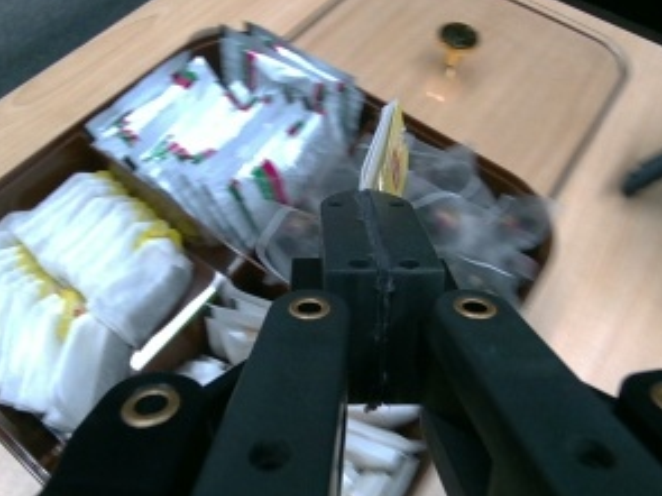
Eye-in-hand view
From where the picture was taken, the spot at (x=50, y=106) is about 0.36 m away.
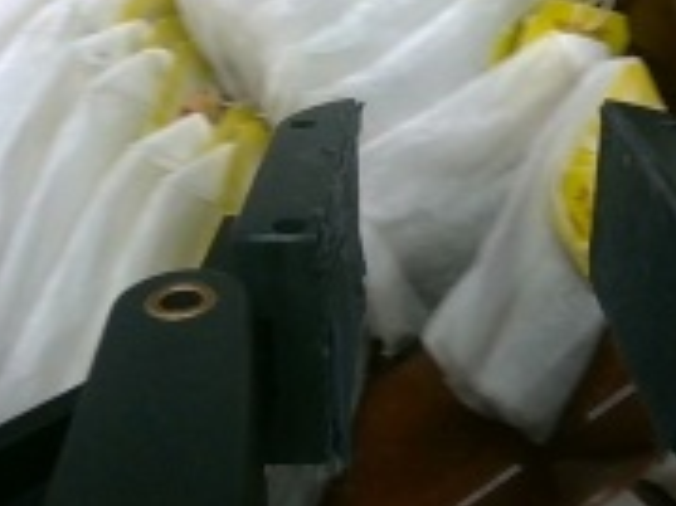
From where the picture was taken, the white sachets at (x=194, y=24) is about 0.13 m away.
